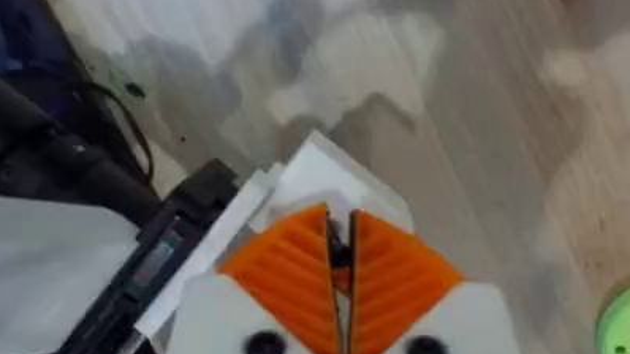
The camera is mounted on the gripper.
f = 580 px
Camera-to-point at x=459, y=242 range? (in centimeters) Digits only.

37.2

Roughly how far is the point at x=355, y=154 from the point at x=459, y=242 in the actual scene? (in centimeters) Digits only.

8.9

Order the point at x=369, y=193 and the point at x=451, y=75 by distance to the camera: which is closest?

point at x=369, y=193

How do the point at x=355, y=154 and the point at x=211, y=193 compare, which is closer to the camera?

point at x=211, y=193

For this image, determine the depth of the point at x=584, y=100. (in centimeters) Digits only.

33.2

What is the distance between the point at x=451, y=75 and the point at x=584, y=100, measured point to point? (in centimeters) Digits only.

7.7

